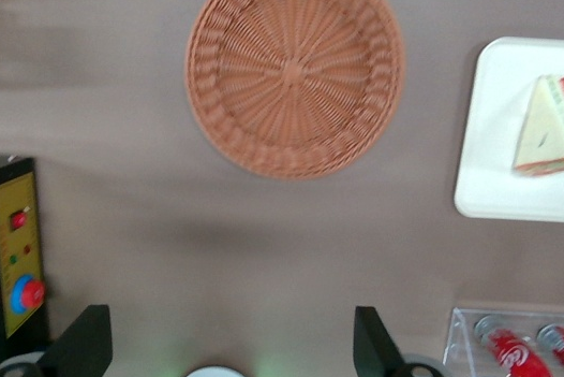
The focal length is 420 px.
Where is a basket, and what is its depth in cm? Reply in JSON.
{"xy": [295, 64], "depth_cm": 59.2}
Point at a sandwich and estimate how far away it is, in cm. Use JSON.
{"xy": [555, 126], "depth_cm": 56.6}
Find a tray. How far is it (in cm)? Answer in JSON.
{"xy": [505, 131], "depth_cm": 62.1}
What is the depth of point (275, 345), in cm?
72.8
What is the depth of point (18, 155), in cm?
65.5
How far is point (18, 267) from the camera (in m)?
0.625
